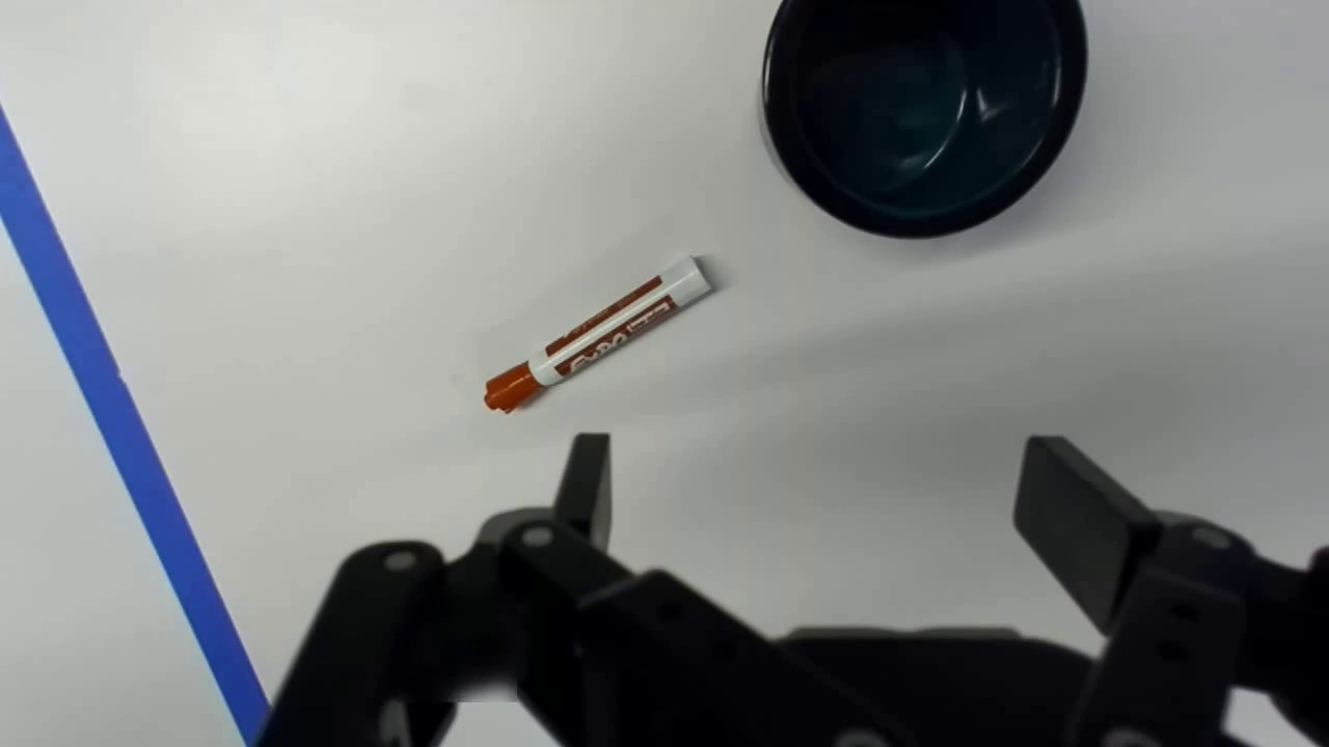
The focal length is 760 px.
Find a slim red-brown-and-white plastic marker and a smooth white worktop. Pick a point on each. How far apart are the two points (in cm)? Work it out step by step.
Slim red-brown-and-white plastic marker: pixel (597, 333), depth ≈ 35.8 cm
Smooth white worktop: pixel (313, 229), depth ≈ 35.8 cm
Offset across the image ≈ 14.2 cm
Depth offset = 35.8 - 35.8 = 0.0 cm
Distance = sqrt(offset across the image^2 + depth offset^2) = sqrt(14.2^2 + 0.0^2) = 14.2 cm
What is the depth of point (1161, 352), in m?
0.361
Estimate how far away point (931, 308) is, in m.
0.360
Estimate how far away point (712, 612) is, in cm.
9.1
